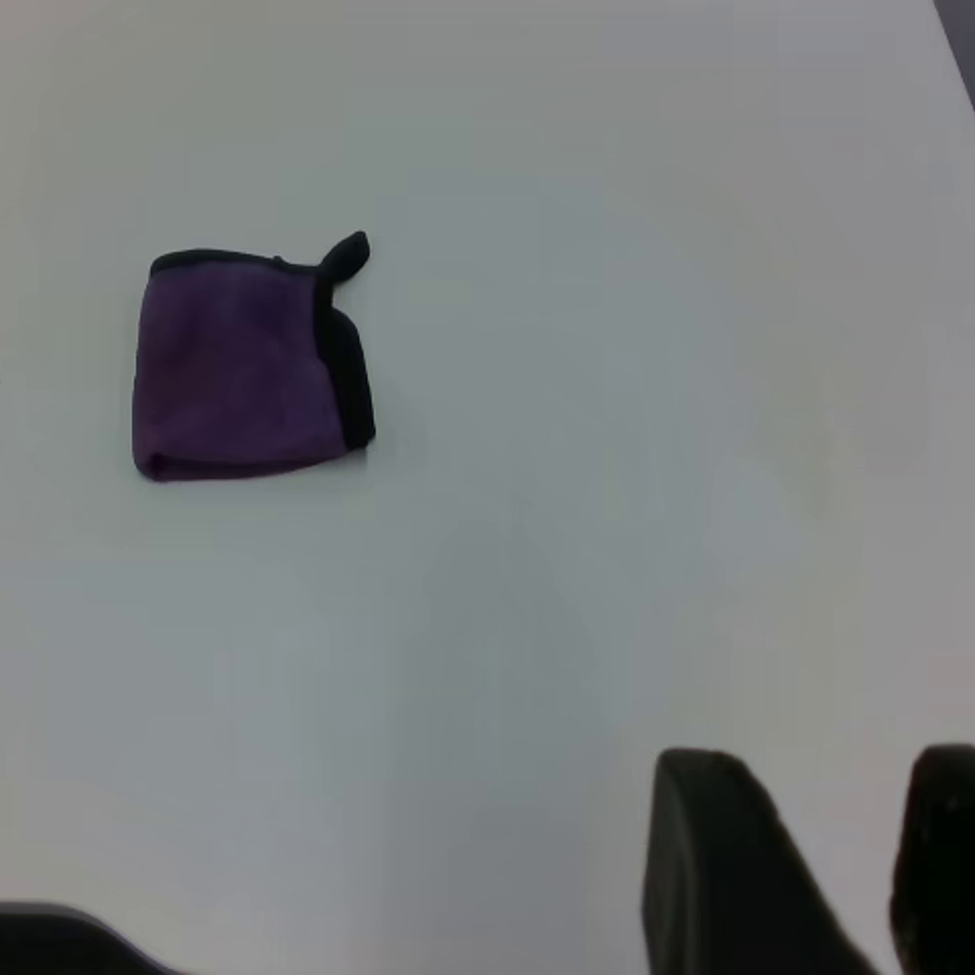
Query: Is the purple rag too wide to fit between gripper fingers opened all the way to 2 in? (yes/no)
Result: yes
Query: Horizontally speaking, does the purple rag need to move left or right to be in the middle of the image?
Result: right
